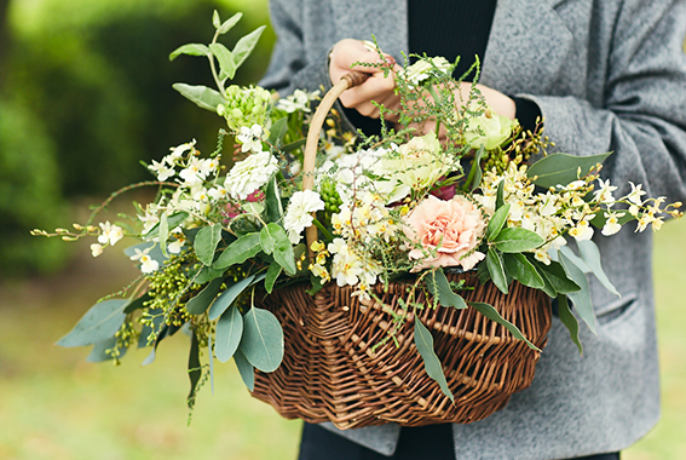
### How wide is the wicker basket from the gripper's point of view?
29.5cm or so.

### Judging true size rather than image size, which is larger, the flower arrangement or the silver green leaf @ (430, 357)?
The flower arrangement, I'd say.

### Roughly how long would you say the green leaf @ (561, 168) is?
Maybe 9.0cm.

